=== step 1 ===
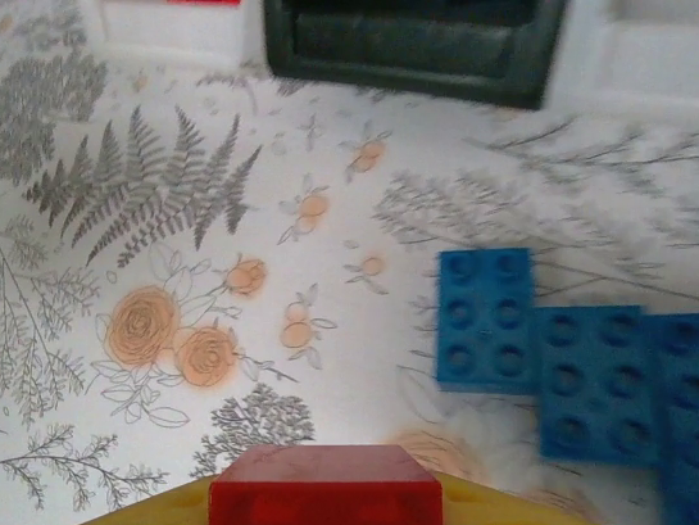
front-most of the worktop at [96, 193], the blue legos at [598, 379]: blue legos
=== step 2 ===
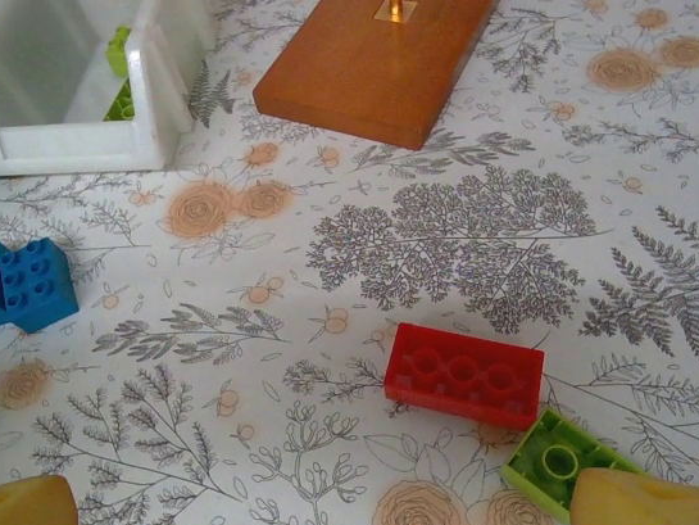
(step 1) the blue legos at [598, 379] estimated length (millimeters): 47
